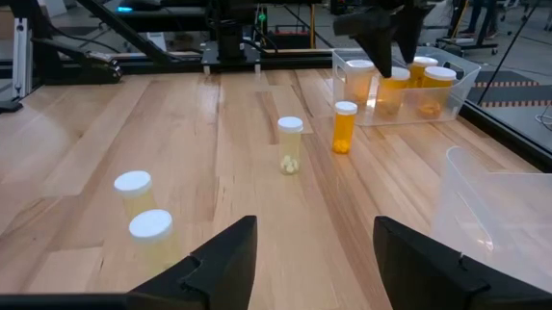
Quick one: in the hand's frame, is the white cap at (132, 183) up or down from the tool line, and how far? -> down: 37 millimeters
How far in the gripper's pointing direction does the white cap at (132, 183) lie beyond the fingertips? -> roughly 129 millimeters
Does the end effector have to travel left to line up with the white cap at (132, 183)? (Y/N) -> Y
